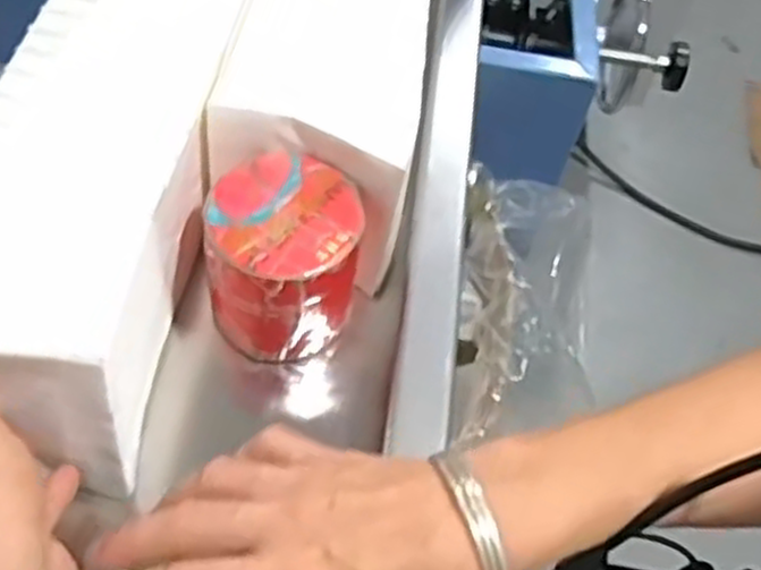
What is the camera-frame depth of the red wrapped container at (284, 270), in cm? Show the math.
Opposite edges: (281, 150), (281, 364)
Physical size parallel to the image plane ≈ 12.4 cm
Size in pixels = 364 - 150 = 214 px
Focal length ≈ 870 px
Distance = focal length × physical size / size in pixels = 870 × 12.4 / 214 = 50.4 cm
